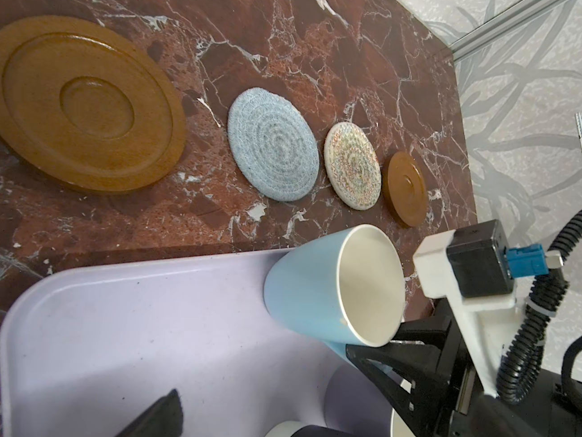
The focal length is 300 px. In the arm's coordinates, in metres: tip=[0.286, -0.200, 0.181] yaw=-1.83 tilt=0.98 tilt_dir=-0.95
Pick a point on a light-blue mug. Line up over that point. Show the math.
Light-blue mug: pixel (334, 287)
Going straight down, the gripper lands at: (157, 360)
Offset right in the picture ≈ 0.074 m
Offset up in the picture ≈ 0.045 m
Picture right, in the arm's axes = (cos(yaw), sin(yaw)) = (cos(-1.83), sin(-1.83)) = (-0.256, -0.967)
Picture up, in the arm's axes = (-sin(yaw), cos(yaw)) = (0.967, -0.256)
Move = offset right · picture right + offset up · picture up = 0.074 · (-0.256, -0.967) + 0.045 · (0.967, -0.256) = (0.025, -0.083) m
New position = tip + move = (0.286, -0.200) + (0.025, -0.083) = (0.311, -0.283) m
Distance to move = √(0.025² + (-0.083)²) = 0.087 m
Lined up to begin with (within 0.02 m)? 0.087 ≥ 0.02, so no
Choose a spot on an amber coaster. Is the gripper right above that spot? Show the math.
Amber coaster: pixel (81, 102)
Going straight down, the gripper lands at: (157, 360)
Offset right in the picture ≈ -0.065 m
Offset up in the picture ≈ 0.158 m
Picture right, in the arm's axes = (cos(yaw), sin(yaw)) = (cos(-1.83), sin(-1.83)) = (-0.256, -0.967)
Picture up, in the arm's axes = (-sin(yaw), cos(yaw)) = (0.967, -0.256)
Move = offset right · picture right + offset up · picture up = -0.065 · (-0.256, -0.967) + 0.158 · (0.967, -0.256) = (0.169, 0.022) m
New position = tip + move = (0.286, -0.200) + (0.169, 0.022) = (0.455, -0.178) m
Distance to move = √(0.169² + 0.022²) = 0.170 m
Lined up (within 0.02 m)? 0.170 ≥ 0.02, so no
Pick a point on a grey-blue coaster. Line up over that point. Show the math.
Grey-blue coaster: pixel (272, 141)
Going straight down, the gripper lands at: (157, 360)
Offset right in the picture ≈ 0.082 m
Offset up in the picture ≈ 0.187 m
Picture right, in the arm's axes = (cos(yaw), sin(yaw)) = (cos(-1.83), sin(-1.83)) = (-0.256, -0.967)
Picture up, in the arm's axes = (-sin(yaw), cos(yaw)) = (0.967, -0.256)
Move = offset right · picture right + offset up · picture up = 0.082 · (-0.256, -0.967) + 0.187 · (0.967, -0.256) = (0.160, -0.127) m
New position = tip + move = (0.286, -0.200) + (0.160, -0.127) = (0.446, -0.327) m
Distance to move = √(0.160² + (-0.127)²) = 0.204 m
Lined up to begin with (within 0.02 m)? 0.204 ≥ 0.02, so no
